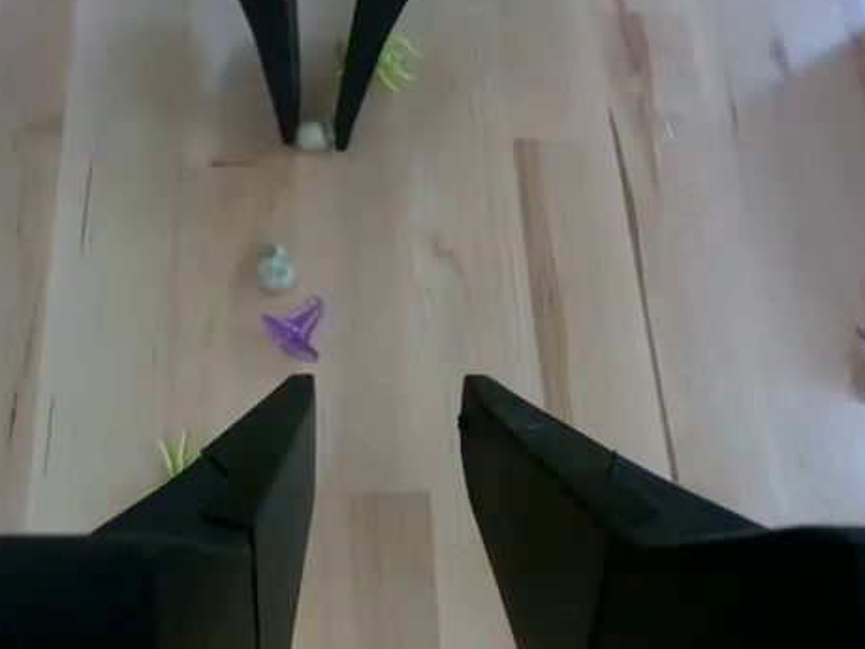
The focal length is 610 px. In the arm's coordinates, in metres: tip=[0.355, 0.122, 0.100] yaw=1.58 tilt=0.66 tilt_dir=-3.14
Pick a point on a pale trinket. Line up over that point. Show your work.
Pale trinket: pixel (314, 136)
Where the gripper would land: (371, 452)
Offset right in the picture ≈ -0.022 m
Offset up in the picture ≈ 0.120 m
Picture right, in the arm's axes = (cos(yaw), sin(yaw)) = (cos(1.58), sin(1.58)) = (-0.009, 1.000)
Picture up, in the arm's axes = (-sin(yaw), cos(yaw)) = (-1.000, -0.009)
Move = offset right × picture right + offset up × picture up = -0.022 × (-0.009, 1.000) + 0.120 × (-1.000, -0.009) = (-0.120, -0.023) m
Target = tip + move = (0.355, 0.122) + (-0.120, -0.023) = (0.235, 0.099) m
Length of the move = √((-0.120)² + (-0.023)²) = 0.122 m
Lined up to begin with (within 0.02 m)? 0.122 ≥ 0.02, so no
